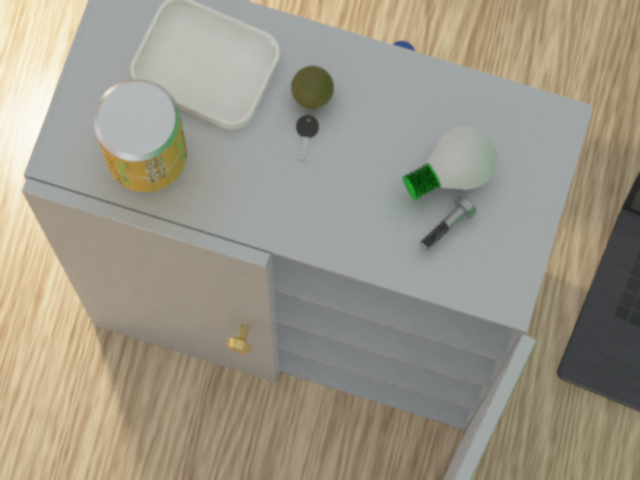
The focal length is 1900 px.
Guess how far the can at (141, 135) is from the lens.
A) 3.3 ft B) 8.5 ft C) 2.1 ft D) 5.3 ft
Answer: D
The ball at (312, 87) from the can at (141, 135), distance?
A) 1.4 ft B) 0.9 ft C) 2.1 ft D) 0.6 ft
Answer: D
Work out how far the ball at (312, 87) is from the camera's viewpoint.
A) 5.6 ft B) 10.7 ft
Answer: A
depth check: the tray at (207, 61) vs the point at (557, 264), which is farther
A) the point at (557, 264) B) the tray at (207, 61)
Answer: A
